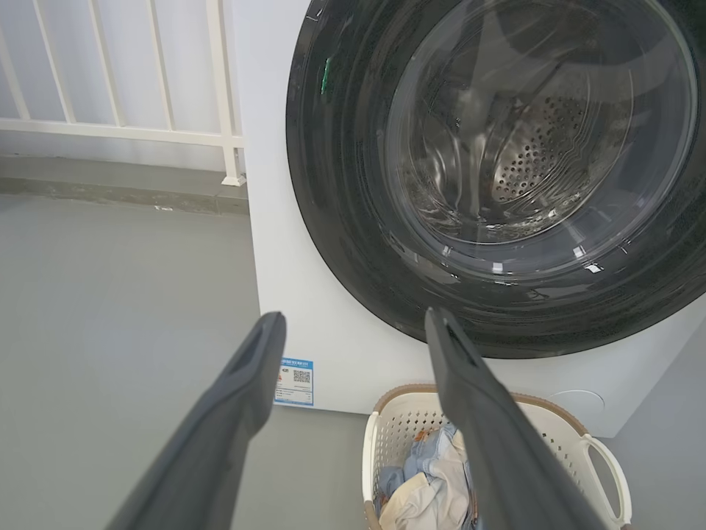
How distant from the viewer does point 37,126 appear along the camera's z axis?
3.865ft

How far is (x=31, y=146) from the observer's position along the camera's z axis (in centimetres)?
130.3

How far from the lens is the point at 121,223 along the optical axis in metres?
1.104

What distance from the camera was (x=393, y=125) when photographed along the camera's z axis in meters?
0.350

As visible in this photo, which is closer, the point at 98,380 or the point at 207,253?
the point at 98,380

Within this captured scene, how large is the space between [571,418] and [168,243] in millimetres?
1001

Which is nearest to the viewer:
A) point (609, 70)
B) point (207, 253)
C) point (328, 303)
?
point (609, 70)

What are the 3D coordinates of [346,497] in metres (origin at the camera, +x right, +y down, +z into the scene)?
(-0.009, 0.311, 0.494)

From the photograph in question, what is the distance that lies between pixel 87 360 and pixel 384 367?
1.792ft

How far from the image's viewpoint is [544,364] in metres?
0.486

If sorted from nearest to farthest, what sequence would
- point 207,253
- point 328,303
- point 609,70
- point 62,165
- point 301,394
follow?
1. point 609,70
2. point 328,303
3. point 301,394
4. point 207,253
5. point 62,165

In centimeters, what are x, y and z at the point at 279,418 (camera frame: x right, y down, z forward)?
(-11.6, 24.2, 58.7)

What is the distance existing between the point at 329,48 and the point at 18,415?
0.702 m

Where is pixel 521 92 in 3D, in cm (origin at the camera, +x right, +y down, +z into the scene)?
(16.1, -16.6, 34.2)

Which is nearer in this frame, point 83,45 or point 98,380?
point 98,380

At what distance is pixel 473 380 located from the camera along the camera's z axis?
7.8cm

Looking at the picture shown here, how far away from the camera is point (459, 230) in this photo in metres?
0.426

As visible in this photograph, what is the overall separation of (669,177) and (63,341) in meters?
0.961

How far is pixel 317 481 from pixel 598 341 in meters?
0.402

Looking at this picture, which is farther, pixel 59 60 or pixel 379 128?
pixel 59 60

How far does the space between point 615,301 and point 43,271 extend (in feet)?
3.759

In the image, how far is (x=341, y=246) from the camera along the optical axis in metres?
0.390

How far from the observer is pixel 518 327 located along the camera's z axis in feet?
1.357
